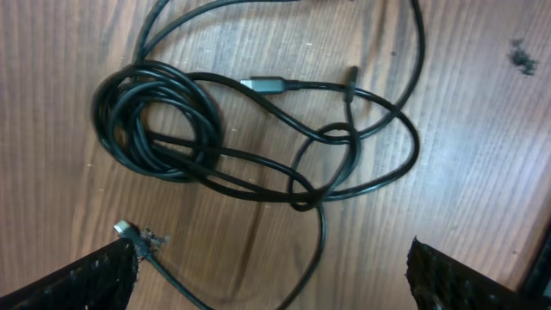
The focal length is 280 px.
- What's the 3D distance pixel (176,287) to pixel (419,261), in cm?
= 19.4
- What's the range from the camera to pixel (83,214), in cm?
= 20.6
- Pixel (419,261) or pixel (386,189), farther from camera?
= pixel (386,189)
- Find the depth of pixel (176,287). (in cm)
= 22.0
